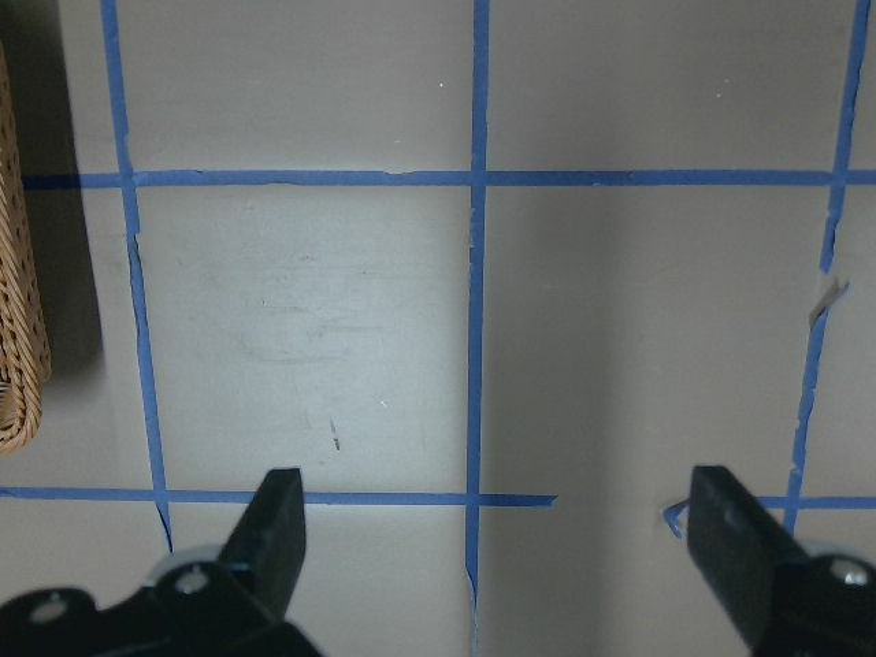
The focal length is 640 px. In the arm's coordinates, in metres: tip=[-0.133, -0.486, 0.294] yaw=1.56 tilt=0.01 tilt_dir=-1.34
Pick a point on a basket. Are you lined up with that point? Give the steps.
Basket: pixel (25, 368)
Where the gripper would land: (478, 294)
Offset right in the image ≈ -0.286 m
Offset up in the image ≈ -0.034 m
Image right, in the arm's axes = (cos(yaw), sin(yaw)) = (cos(1.56), sin(1.56)) = (0.011, 1.000)
Image up, in the arm's axes = (-sin(yaw), cos(yaw)) = (-1.000, 0.011)
Move = offset right · image right + offset up · image up = -0.286 · (0.011, 1.000) + (-0.034) · (-1.000, 0.011) = (0.031, -0.286) m
New position = tip + move = (-0.133, -0.486) + (0.031, -0.286) = (-0.102, -0.772) m
Distance to move = √(0.031² + (-0.286)²) = 0.288 m
Lined up (within 0.02 m)? 0.288 ≥ 0.02, so no
